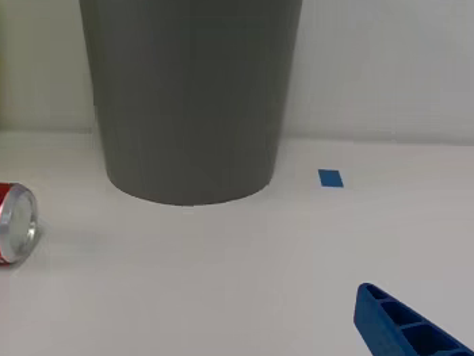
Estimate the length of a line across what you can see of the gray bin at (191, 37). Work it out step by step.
Actual size ≈ 16.4 cm
Edges: (88, 51), (293, 51)
Apparent size = 293 - 88 = 205 px
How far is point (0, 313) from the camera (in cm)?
31.1
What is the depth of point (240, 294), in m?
0.33
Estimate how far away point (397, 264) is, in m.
0.35
